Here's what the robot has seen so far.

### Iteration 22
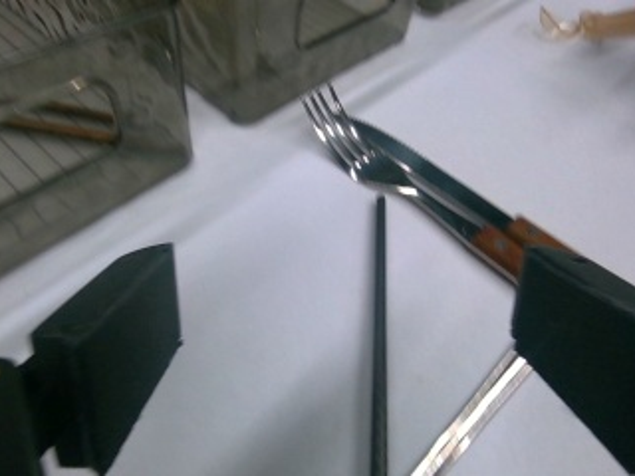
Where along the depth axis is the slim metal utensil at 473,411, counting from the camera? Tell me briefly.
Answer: It's about 0.151m away.
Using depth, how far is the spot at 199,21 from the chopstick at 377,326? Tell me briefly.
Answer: Close to 0.155m.
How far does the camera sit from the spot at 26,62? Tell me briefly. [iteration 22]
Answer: Roughly 0.115m.
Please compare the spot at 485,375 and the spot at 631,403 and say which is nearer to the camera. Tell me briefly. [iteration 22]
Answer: The nearer one is the spot at 631,403.

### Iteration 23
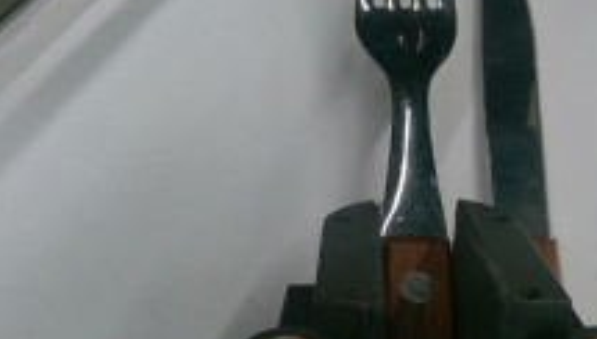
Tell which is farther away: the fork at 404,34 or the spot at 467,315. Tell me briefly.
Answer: The fork at 404,34 lies farther out.
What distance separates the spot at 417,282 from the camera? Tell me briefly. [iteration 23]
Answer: Maybe 0.089m.
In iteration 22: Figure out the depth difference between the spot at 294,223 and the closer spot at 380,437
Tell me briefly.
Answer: Around 0.048m, I think.
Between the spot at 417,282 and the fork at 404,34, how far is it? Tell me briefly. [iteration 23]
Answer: Roughly 0.059m in a straight line.
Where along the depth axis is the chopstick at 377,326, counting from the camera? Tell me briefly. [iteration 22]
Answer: Approximately 0.165m.
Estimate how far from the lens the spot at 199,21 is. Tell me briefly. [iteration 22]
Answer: I'd say 0.192m.
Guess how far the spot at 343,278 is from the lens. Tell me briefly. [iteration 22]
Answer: Around 0.177m.
